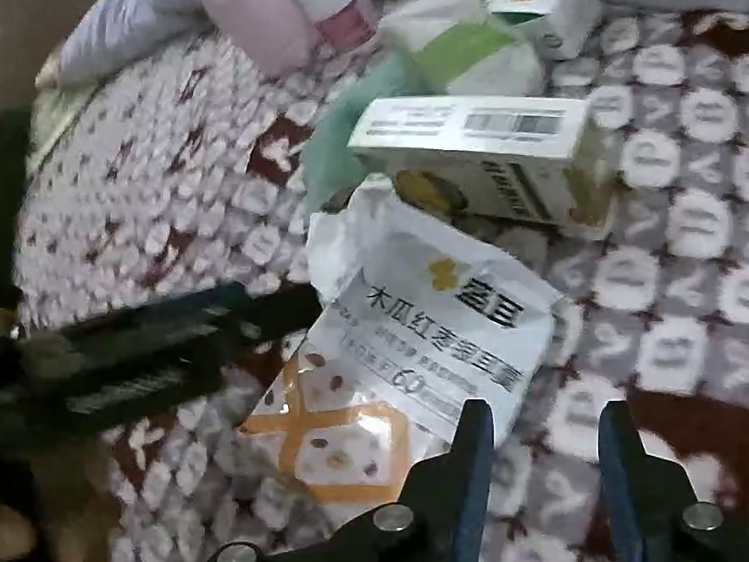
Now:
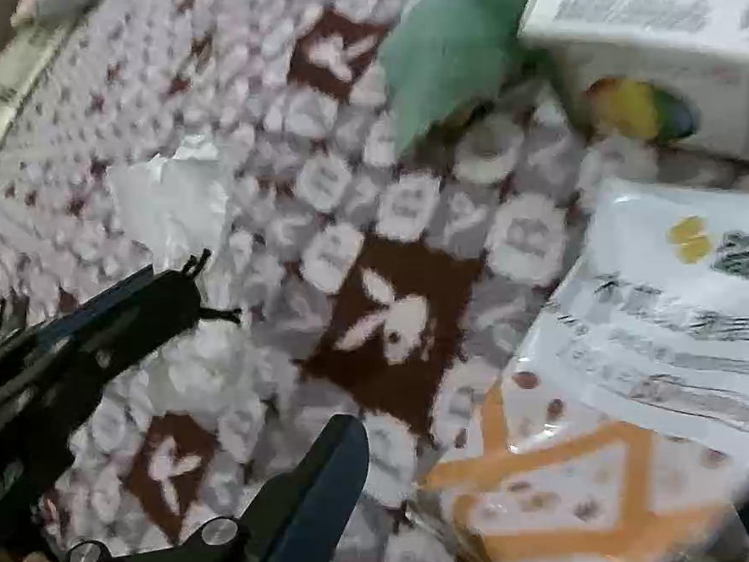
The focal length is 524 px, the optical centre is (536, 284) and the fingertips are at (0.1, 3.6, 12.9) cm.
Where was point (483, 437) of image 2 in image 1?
[285, 398]
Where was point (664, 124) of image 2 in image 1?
[449, 198]
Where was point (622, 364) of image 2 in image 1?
[384, 355]
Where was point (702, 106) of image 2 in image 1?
[457, 183]
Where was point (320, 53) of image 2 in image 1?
[270, 151]
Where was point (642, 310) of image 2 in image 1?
[399, 317]
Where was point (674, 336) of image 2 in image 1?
[420, 341]
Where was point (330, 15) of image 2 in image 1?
[282, 120]
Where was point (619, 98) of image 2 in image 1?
[415, 184]
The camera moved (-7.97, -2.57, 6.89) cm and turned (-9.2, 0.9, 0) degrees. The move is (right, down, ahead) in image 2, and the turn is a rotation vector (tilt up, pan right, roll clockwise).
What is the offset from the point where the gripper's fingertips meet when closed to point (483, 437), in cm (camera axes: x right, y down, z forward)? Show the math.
Same point in image 1: (285, 398)
Lens distortion: too large to triangulate
Depth by eye ≈ 11.8 cm
Right of the camera ≈ -1.2 cm
Down from the camera ≈ 3.6 cm
From the fingertips = (right, down, depth) - fingertips = (-1.2, 3.6, 11.8) - (0.1, 3.6, 12.9) = (-1.3, 0.0, -1.1) cm
Between the fingers? yes
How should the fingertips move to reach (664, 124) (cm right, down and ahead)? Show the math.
Same point in image 1: (449, 198)
Lens distortion: small
Corrected for the turn = (449, 198) rotated by (9.2, -0.9, 0) degrees = (437, 108)
Disparity in x = 437 - 664 = -227 px
Pixels from centre = 437 - 536 = -99 px
Depth = (focal length · move right - pixels from centre · move ahead) / disparity = (524 · (-7.97) - (-99) · 6.89) / (-227) = (-4176.28 - (-682.11)) / (-227) = -3494.17 / (-227) = 15.4 cm
Right of the camera ≈ 4.0 cm
Down from the camera ≈ -5.0 cm
From the fingertips = (right, down, depth) - fingertips = (4.0, -5.0, 15.4) - (0.1, 3.6, 12.9) = (3.9, -8.6, 2.5) cm
Between the fingers? no
